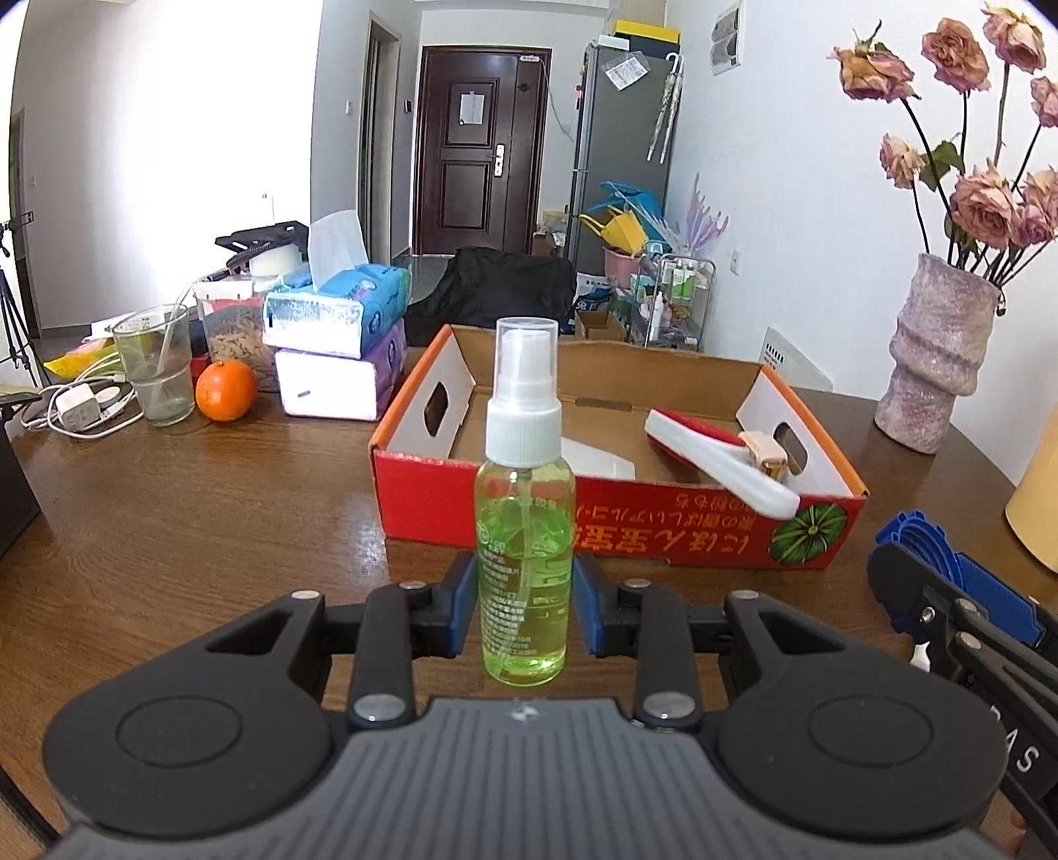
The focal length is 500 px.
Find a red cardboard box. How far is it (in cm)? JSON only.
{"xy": [652, 530], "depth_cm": 29.4}
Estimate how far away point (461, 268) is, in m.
1.694
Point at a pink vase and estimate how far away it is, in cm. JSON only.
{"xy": [938, 344], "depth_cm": 41.8}
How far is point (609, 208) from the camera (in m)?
2.454
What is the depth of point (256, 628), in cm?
7.7
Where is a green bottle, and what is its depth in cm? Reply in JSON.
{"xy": [523, 491], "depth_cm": 13.5}
